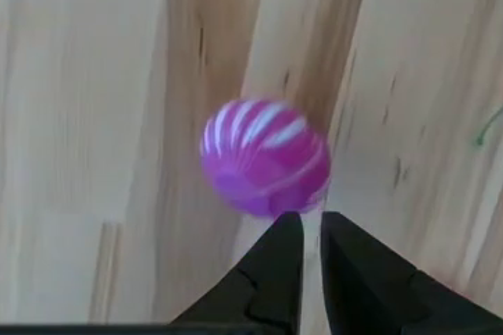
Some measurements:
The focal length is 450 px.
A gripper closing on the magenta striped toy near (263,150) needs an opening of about 5.3 cm.
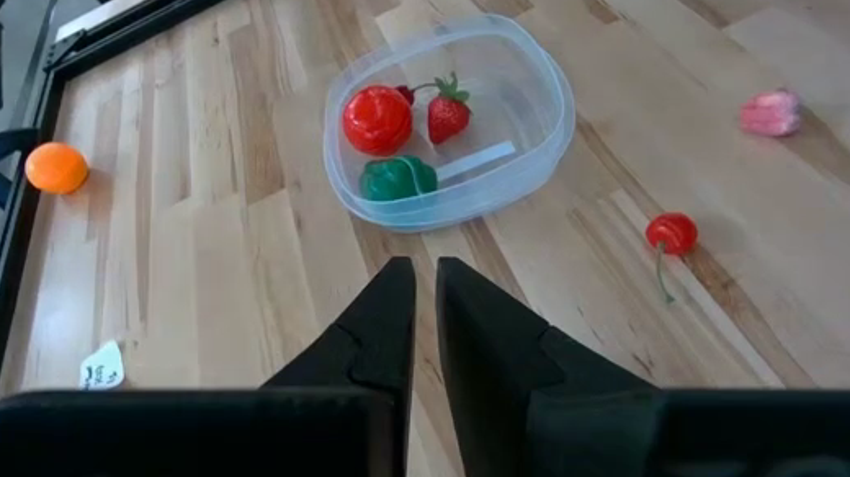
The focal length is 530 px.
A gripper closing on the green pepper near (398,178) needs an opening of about 3.0 cm.
